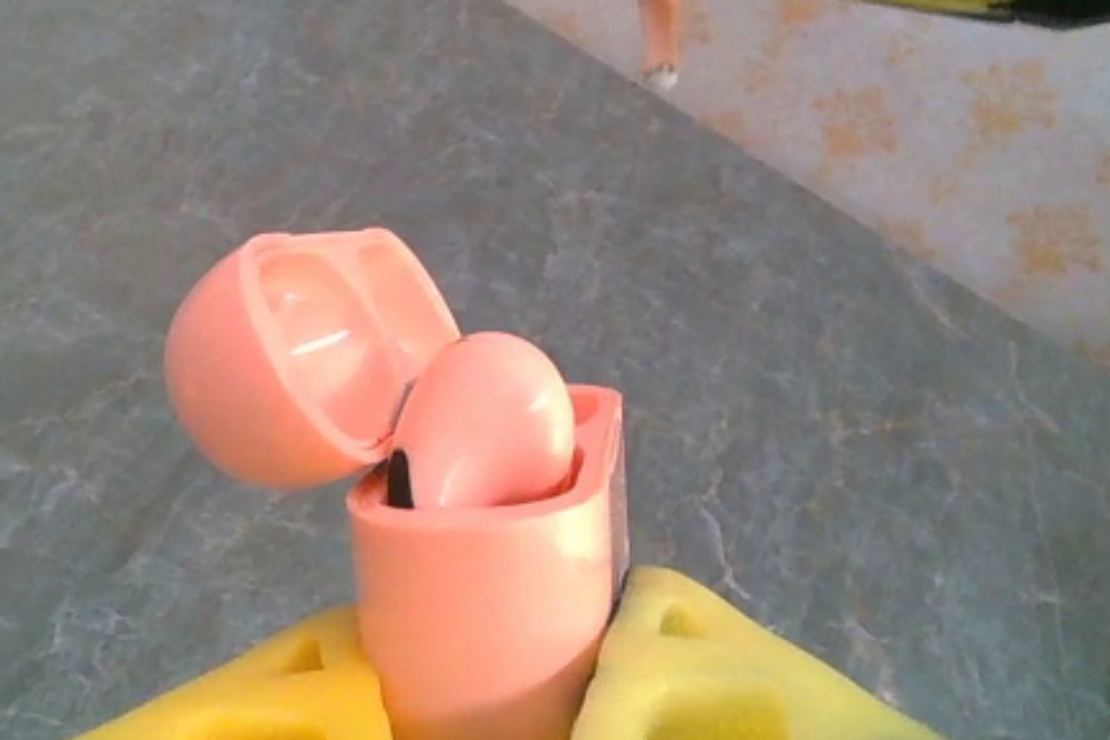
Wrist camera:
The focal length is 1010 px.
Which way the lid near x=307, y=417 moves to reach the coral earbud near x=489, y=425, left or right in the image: right.
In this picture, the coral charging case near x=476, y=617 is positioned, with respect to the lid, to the right.
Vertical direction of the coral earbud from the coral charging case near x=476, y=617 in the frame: up
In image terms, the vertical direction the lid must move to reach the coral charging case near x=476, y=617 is down.
